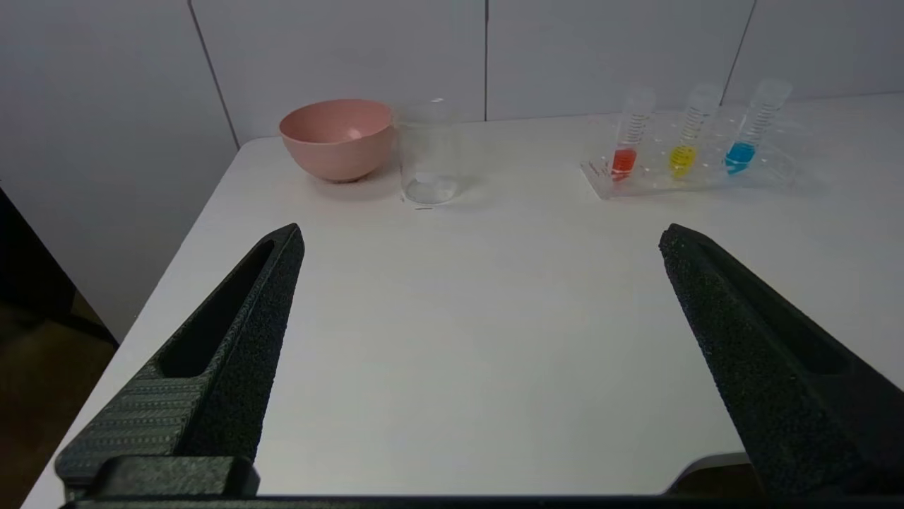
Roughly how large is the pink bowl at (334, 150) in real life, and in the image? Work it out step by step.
Actual size ≈ 13.0 cm
Edge pixels: (288, 150), (394, 131)
Size in pixels = √((394 - 288)² + (150 - 131)²) = 108 px
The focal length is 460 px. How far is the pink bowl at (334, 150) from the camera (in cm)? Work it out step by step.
Depth = focal length · actual size / size in pixels = 460 · 13.0 / 108 = 55.4 cm
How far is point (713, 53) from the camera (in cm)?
69.7
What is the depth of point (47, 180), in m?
0.76
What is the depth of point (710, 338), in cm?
9.9
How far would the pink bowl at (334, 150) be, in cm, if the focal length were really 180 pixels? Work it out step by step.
Depth = focal length · actual size / size in pixels = 180 · 13.0 / 108 = 21.7 cm
